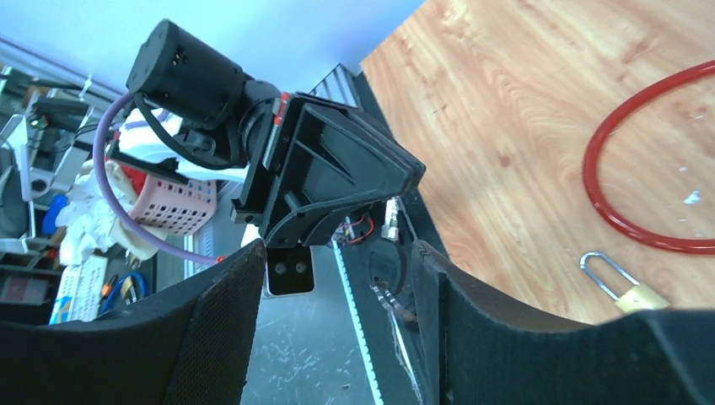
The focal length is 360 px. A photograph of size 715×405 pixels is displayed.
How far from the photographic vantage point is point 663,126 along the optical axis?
1.130 ft

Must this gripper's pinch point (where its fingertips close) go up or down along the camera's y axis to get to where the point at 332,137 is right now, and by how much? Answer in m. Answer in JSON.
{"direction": "up", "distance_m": 0.056}

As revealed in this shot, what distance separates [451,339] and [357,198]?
4.50 inches

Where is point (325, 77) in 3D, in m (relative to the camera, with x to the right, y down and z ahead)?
(-0.058, -0.251, 0.738)

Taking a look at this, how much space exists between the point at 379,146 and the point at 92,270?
1537 millimetres

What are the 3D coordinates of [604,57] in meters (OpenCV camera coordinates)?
(0.277, -0.158, 0.398)

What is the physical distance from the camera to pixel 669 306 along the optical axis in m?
0.303

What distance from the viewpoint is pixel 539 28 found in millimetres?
461

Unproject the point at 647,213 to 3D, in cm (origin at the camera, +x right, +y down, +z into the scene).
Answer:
(27.2, 1.2, 33.3)

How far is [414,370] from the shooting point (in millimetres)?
433

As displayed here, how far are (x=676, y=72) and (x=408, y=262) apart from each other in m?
0.344

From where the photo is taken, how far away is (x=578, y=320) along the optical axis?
343 mm

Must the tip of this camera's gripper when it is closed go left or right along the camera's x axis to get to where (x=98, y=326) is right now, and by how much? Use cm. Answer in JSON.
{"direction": "left", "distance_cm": 3.6}

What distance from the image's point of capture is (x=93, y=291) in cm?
129.3

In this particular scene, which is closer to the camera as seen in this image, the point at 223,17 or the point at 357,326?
the point at 357,326

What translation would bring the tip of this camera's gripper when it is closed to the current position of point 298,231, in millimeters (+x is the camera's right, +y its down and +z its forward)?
(-31, 1, 92)

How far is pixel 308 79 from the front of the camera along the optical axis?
73.7 cm

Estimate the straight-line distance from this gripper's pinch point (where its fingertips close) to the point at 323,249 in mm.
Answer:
450

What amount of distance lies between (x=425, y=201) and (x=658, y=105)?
10.44 inches

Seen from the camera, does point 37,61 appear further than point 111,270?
No

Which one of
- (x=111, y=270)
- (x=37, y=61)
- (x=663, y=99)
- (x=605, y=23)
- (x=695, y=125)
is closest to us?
(x=695, y=125)

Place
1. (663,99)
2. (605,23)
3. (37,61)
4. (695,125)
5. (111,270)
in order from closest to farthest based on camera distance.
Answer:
(695,125) → (663,99) → (605,23) → (37,61) → (111,270)

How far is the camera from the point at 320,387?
0.512 metres

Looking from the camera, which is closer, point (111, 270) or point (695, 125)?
point (695, 125)

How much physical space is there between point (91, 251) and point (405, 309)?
2.372 feet

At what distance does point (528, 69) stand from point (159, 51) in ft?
1.368

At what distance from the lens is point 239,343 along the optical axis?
11.2cm
